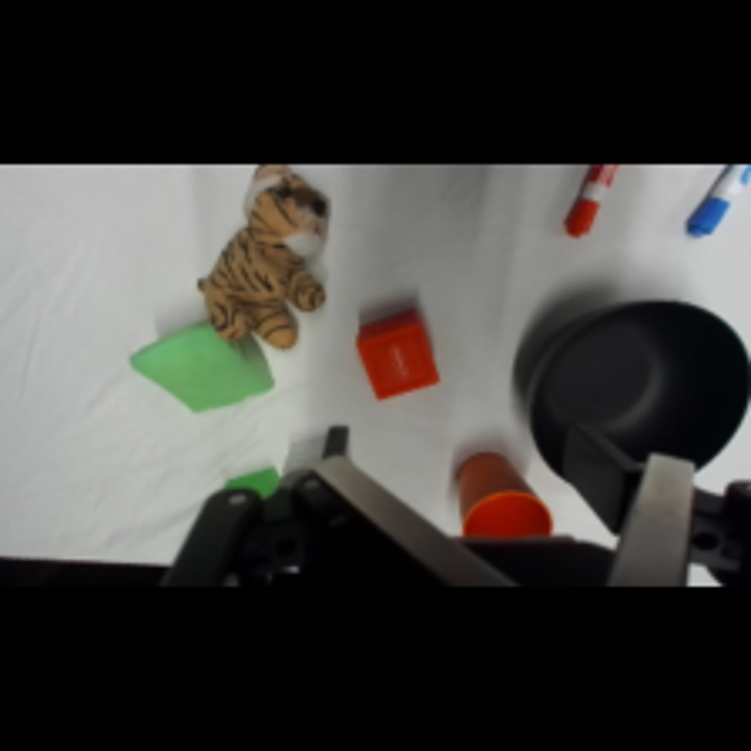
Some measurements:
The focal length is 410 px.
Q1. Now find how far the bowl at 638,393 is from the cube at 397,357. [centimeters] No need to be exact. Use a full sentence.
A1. A straight line from the cube at 397,357 to the bowl at 638,393 would be 24 centimeters long.

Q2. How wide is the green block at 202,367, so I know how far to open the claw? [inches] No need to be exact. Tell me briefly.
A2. The width of the green block at 202,367 is 4 inches.

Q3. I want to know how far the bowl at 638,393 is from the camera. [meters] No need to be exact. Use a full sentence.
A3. Relative to the camera, the bowl at 638,393 sits at a depth of 0.39 meters.

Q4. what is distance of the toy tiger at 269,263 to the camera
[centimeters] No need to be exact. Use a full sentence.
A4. Looking through the camera, the toy tiger at 269,263 is about 30 centimeters away.

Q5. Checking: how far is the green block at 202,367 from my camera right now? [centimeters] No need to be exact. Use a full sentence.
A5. From the lens, the green block at 202,367 is about 35 centimeters away.

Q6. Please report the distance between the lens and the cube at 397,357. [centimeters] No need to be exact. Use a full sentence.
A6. From the viewpoint of this photo, the cube at 397,357 is 34 centimeters away.

